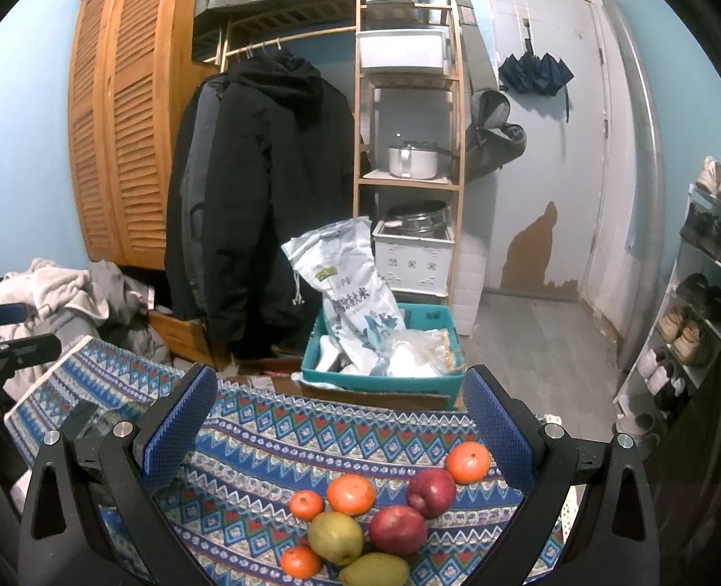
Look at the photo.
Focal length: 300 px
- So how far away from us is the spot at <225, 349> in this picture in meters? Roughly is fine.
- 1.03 meters
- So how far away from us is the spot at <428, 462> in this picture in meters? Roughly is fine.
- 0.40 meters
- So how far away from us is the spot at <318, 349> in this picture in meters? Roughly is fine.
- 0.71 meters
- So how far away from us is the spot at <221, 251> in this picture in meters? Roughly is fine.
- 0.61 meters
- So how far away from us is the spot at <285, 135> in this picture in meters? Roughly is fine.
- 0.62 meters
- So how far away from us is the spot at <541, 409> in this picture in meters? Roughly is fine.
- 0.87 meters
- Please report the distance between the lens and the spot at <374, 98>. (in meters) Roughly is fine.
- 0.88 meters
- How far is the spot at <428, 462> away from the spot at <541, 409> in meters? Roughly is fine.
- 0.74 meters
